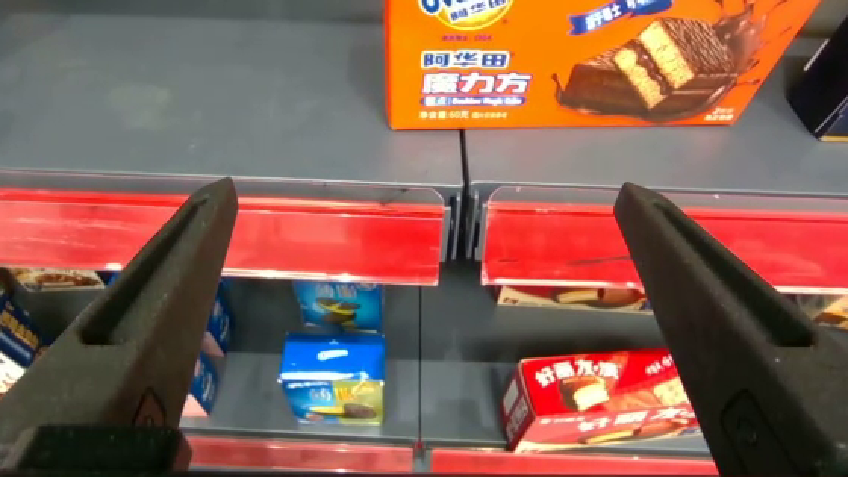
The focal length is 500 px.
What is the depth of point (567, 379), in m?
0.494
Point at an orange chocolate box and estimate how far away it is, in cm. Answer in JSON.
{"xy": [595, 31], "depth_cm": 22.9}
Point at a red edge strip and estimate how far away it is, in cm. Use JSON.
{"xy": [321, 227], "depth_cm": 23.8}
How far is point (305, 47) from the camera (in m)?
0.310
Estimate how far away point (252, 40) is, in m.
0.314
